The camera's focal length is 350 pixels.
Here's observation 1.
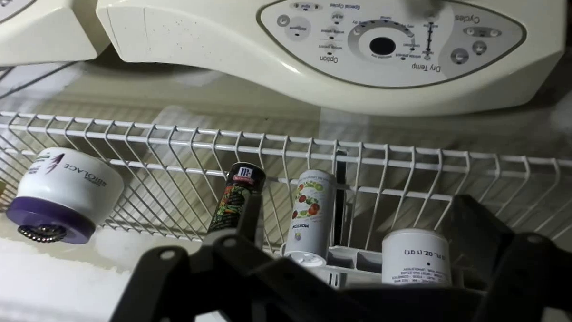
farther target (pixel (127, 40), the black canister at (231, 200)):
pixel (127, 40)
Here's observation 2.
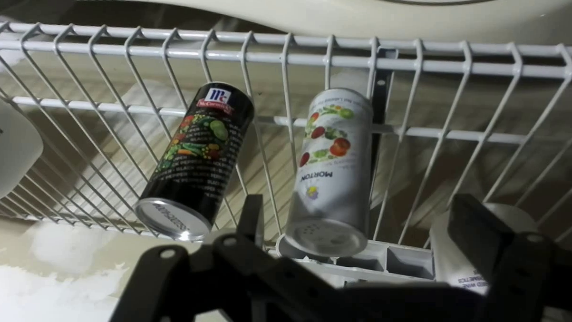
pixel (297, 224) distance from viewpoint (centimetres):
16.4
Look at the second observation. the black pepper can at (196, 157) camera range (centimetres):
18.6
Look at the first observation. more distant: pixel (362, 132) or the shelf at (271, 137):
pixel (362, 132)
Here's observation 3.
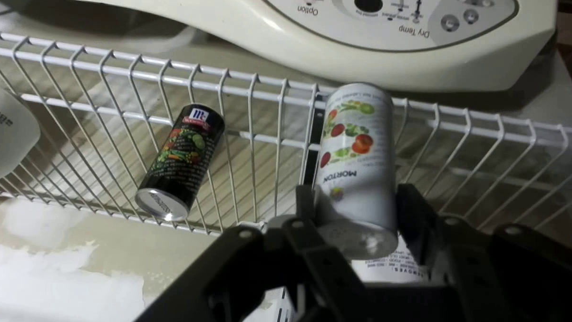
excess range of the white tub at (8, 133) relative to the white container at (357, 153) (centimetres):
15.8
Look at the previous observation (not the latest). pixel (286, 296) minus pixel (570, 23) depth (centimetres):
-25.2
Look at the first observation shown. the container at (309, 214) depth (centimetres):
32.7
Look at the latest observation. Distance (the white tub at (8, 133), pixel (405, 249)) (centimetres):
38.8
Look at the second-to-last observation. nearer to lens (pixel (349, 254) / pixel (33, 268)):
pixel (349, 254)
